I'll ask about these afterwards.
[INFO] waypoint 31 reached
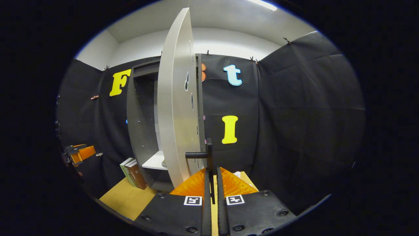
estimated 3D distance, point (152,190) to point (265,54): 210.2 cm.
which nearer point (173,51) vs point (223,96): Point (173,51).
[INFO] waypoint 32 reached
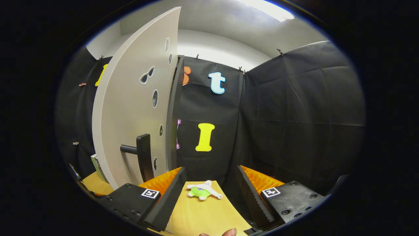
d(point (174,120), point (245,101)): 85.7 cm.
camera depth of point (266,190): 6.2 cm.
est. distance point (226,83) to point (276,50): 126.7 cm.
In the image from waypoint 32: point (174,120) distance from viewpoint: 49.8 cm.
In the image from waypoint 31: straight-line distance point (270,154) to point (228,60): 128.0 cm.
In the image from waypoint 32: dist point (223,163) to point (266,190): 124.5 cm.
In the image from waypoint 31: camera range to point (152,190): 49.1 cm.
